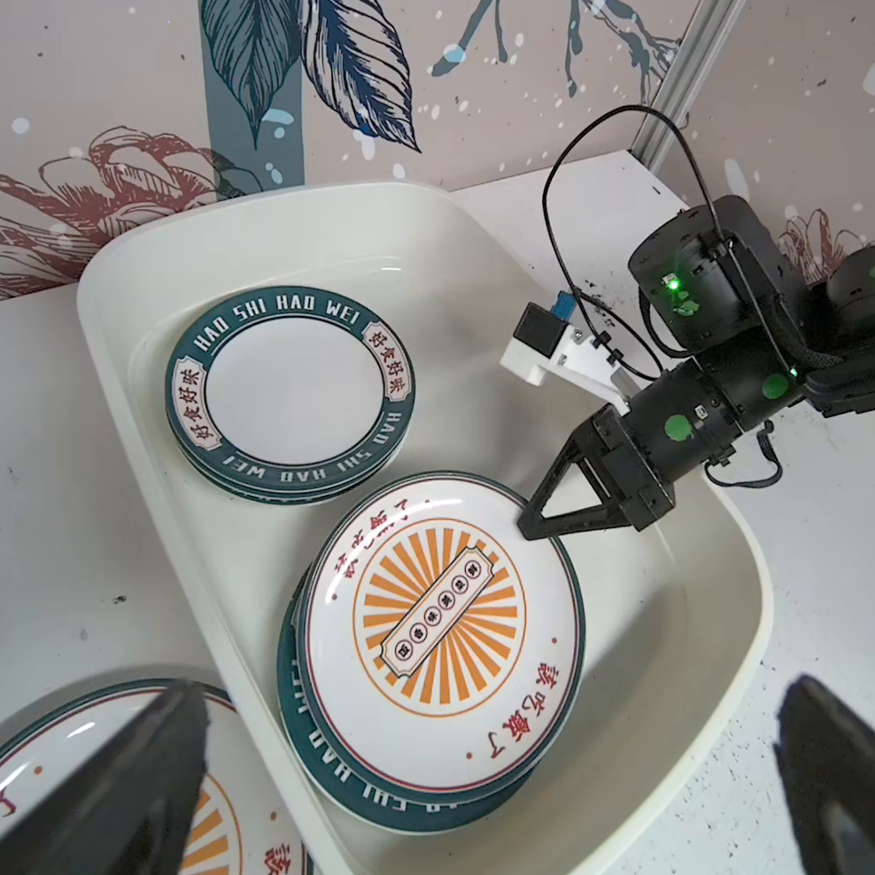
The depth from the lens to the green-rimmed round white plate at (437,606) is 0.402 metres.
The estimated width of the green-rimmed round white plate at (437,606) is 0.184 metres.
